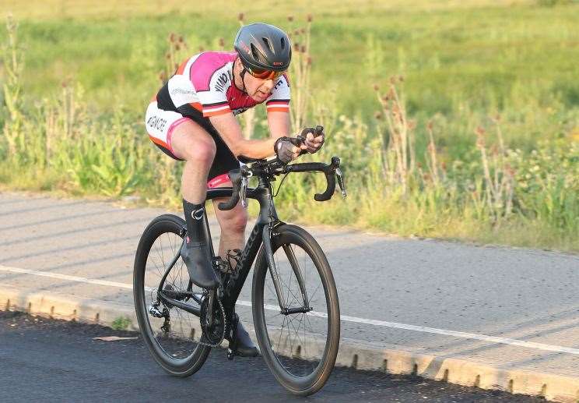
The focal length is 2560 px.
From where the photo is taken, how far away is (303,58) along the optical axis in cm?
2455

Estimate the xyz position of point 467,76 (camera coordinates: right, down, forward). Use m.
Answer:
(4.02, -2.81, 57.91)

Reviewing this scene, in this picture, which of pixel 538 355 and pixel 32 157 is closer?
pixel 538 355

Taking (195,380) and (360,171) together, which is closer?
(195,380)

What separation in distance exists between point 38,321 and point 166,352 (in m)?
2.26

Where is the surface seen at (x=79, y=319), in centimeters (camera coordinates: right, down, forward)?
(-132, 74, 1619)

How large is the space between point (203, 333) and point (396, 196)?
8.42 metres

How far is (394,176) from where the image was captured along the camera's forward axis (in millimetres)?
23187

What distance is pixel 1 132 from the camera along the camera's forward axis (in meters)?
31.6

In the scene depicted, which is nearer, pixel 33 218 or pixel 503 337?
pixel 503 337

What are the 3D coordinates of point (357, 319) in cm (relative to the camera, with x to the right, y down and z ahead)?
(40, 70, 1509)

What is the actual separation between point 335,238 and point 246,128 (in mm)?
4301

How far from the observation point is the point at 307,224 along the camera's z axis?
21.8 m

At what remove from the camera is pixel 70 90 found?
27.9 metres

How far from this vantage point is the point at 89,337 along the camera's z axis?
15.4 metres

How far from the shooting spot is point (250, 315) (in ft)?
50.7

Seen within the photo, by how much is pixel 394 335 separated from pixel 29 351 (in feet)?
7.02

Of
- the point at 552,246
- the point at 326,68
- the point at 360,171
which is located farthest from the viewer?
the point at 326,68

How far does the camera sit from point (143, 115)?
35719 millimetres

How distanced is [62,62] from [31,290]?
2375 inches

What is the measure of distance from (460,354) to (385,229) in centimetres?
757

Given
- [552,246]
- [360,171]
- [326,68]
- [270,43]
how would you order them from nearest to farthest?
1. [270,43]
2. [552,246]
3. [360,171]
4. [326,68]

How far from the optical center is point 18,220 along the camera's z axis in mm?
22500
